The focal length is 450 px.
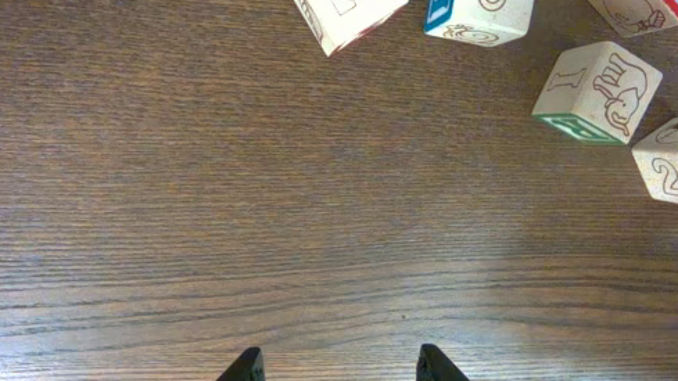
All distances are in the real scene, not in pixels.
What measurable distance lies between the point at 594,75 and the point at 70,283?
22.6 cm

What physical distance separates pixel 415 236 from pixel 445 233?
0.048 feet

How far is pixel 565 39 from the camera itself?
0.203 m

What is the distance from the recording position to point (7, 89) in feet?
0.566

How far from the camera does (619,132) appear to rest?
0.179 meters

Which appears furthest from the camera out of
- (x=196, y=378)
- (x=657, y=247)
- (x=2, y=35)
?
(x=657, y=247)

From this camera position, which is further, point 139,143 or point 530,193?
point 530,193

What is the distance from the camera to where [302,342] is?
20.2 cm

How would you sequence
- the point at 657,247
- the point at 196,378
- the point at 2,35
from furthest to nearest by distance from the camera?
the point at 657,247
the point at 196,378
the point at 2,35

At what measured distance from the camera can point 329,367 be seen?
0.675 feet

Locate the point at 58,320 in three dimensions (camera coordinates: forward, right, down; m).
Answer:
(0.185, -0.117, 0.054)

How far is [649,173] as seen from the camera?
21.1 cm

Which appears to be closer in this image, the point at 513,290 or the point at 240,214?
the point at 240,214

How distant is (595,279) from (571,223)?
0.109ft

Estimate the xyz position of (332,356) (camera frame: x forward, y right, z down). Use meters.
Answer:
(0.205, -0.003, 0.077)

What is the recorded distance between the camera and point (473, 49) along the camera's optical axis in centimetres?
19.7

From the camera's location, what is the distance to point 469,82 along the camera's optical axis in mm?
199

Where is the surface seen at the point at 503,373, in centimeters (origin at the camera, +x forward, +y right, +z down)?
(22.0, 8.3, 9.2)

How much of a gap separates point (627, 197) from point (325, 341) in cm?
16.3

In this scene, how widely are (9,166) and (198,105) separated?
7.7 cm

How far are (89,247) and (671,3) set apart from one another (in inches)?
9.83

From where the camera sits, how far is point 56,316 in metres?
0.185

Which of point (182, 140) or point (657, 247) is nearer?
point (182, 140)
